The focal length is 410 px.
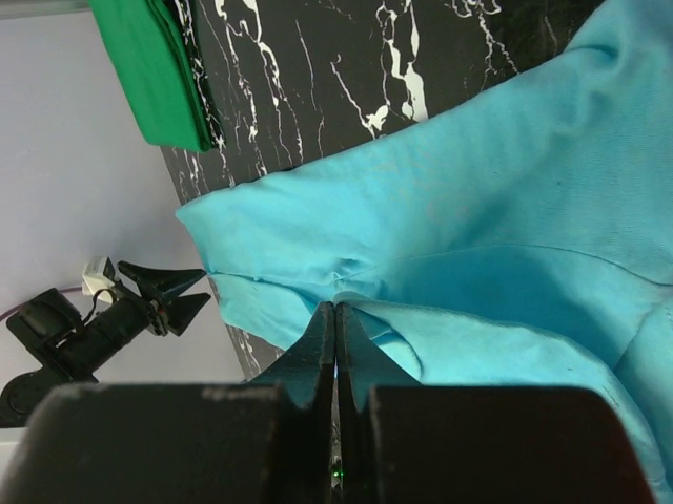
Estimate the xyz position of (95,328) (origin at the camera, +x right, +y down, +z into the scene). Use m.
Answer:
(-0.327, 0.095, 0.543)

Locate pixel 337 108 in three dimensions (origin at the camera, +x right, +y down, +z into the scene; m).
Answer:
(-0.002, -0.093, 0.259)

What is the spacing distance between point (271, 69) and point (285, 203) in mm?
102

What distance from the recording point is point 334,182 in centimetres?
27.2

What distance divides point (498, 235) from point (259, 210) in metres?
0.257

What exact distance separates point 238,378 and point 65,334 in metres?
0.394

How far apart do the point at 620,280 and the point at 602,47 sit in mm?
80

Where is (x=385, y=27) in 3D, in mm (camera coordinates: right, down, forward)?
(22, -114, 204)

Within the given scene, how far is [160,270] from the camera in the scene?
1.993 ft

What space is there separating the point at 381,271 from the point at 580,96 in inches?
6.49

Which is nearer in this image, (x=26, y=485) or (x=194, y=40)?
(x=26, y=485)

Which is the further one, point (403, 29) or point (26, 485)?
point (403, 29)

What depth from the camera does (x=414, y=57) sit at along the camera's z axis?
0.197 meters

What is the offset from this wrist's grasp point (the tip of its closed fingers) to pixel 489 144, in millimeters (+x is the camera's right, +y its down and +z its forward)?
(62, -65, 18)

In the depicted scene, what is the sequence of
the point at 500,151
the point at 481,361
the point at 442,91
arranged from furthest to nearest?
the point at 481,361
the point at 442,91
the point at 500,151

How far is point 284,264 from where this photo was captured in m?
0.409

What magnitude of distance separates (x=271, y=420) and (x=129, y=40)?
0.546m

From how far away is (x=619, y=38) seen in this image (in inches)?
4.52

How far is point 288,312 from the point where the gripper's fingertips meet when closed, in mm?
317

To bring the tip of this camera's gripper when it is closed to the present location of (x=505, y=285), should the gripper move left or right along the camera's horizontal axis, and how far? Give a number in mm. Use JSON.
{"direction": "right", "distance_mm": 81}

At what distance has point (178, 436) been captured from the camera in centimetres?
3.2

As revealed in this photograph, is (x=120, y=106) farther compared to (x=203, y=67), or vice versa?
(x=120, y=106)

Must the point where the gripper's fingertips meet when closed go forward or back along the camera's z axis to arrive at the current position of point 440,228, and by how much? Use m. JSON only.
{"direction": "forward", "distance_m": 0.066}

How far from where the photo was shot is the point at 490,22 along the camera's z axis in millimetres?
162

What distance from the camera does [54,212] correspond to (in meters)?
0.595

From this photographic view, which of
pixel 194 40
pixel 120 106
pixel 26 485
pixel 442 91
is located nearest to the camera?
pixel 26 485

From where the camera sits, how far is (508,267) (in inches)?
7.56
